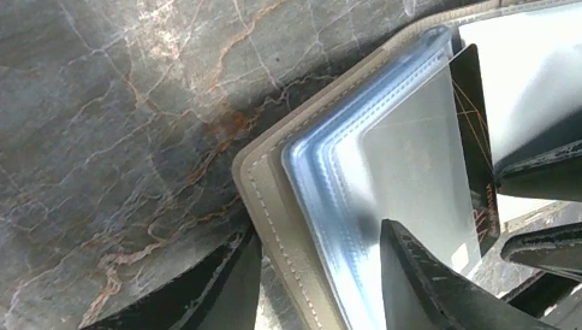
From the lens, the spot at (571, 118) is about 18 cm away.
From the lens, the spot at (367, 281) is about 16 cm away.
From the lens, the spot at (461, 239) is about 18 cm away.
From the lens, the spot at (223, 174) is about 14 cm away.
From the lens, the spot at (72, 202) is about 12 cm away.
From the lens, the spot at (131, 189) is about 13 cm away.
